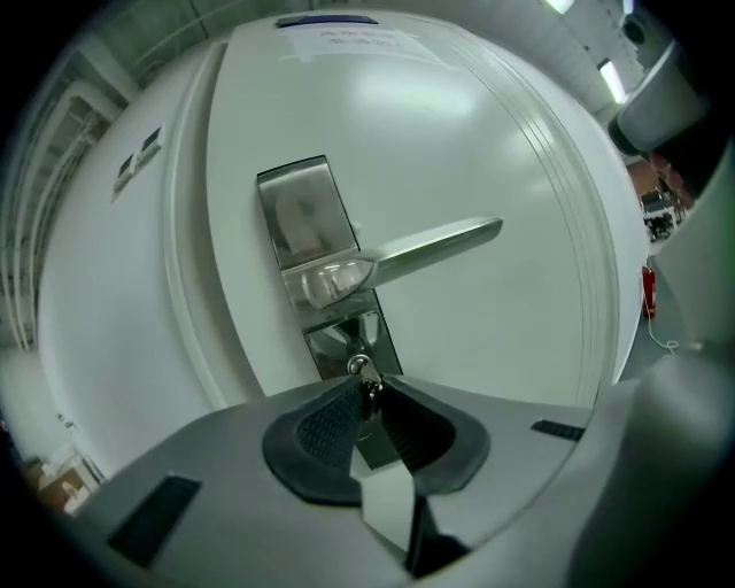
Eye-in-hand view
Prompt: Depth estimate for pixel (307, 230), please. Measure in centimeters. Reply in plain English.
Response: From the lens, pixel (307, 230) is about 13.3 centimeters away.

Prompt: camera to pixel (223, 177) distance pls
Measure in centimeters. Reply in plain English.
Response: Seen from the camera, pixel (223, 177) lies at a depth of 12.7 centimeters.

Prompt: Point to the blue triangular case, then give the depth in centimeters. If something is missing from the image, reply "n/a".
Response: n/a

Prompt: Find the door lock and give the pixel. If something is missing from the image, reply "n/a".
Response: (351, 334)

